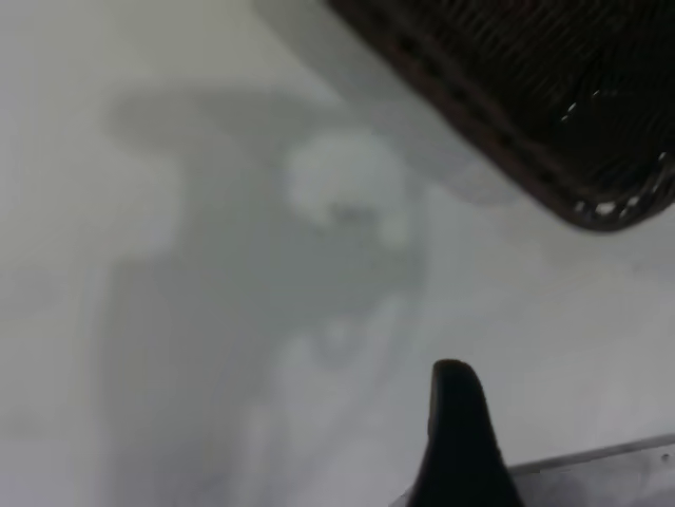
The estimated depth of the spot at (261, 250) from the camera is 0.331 m.
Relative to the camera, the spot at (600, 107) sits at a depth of 0.334 m.
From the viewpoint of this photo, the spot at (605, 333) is 0.365 m away.
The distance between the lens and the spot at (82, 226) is 0.316 m.
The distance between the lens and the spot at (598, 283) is 0.360 m.
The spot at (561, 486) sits 0.373 m from the camera.
